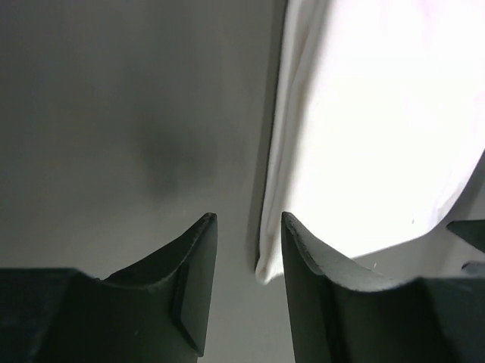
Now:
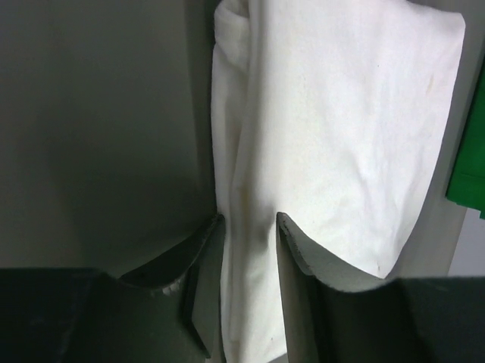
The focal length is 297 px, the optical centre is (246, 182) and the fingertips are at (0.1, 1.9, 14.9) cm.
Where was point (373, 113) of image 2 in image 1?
[430, 47]
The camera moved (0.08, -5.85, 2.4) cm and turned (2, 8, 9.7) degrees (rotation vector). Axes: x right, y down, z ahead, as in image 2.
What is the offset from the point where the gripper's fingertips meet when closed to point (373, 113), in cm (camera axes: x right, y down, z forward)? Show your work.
In image 1: (430, 47)
Lens distortion: small
Corrected for the turn = (430, 47) rotated by (-2, -8, -9.7) degrees = (353, 44)
Parallax in y = 44 - 113 = -69 px
Pixels from centre = 44 - 182 = -138 px
Depth = (focal length × move down - pixels from centre × move ahead) / parallax = (297 × (-5.85) - (-138) × 2.4) / (-69) = (-1737.45 - (-331.2)) / (-69) = -1406.25 / (-69) = 20.4 cm
Right of the camera = (x - centre x) × depth / focal length = (373 - 246) × 20.4 / 297 = 8.7 cm
Down from the camera = (y - centre y) × depth / focal length = (113 - 182) × 20.4 / 297 = -4.7 cm
Offset = (right, down, depth) - fingertips = (8.7, -4.7, 20.4) - (0.1, 1.9, 14.9) = (8.6, -6.6, 5.5) cm
If I closed now, would that point be between the fingertips? no
